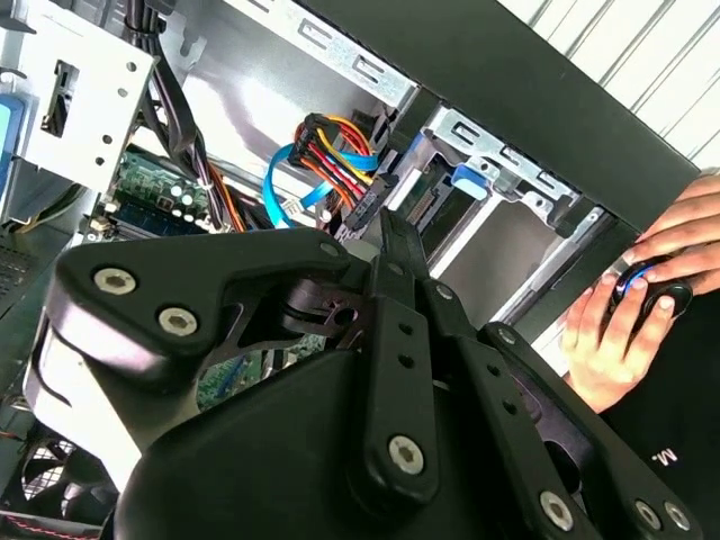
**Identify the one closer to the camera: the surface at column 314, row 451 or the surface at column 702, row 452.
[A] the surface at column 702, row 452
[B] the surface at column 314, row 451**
[B] the surface at column 314, row 451

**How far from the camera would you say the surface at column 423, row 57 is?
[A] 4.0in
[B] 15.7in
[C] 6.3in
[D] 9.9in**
[C] 6.3in

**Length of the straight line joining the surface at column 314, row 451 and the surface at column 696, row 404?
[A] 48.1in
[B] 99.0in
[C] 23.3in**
[C] 23.3in

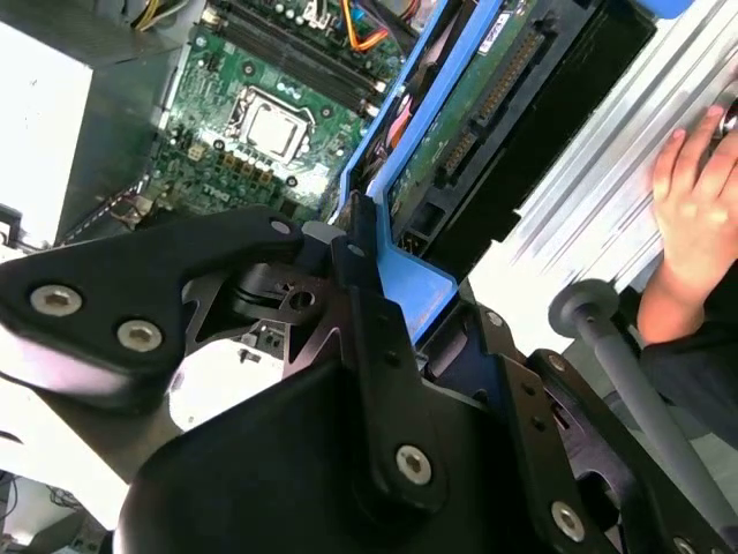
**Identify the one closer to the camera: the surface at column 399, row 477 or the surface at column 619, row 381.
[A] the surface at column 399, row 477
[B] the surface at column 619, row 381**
[A] the surface at column 399, row 477

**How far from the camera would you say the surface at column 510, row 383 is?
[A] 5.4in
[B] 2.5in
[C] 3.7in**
[C] 3.7in

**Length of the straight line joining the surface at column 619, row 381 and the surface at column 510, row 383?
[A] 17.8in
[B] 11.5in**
[A] 17.8in

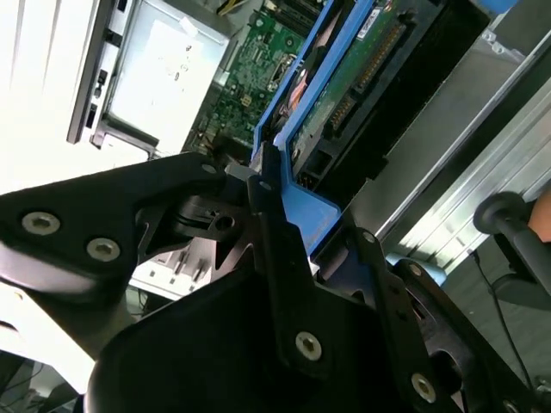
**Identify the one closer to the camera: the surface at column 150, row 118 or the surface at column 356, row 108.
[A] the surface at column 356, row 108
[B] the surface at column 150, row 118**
[A] the surface at column 356, row 108

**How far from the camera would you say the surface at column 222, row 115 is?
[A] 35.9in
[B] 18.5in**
[B] 18.5in

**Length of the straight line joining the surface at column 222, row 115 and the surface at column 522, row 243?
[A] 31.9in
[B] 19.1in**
[B] 19.1in

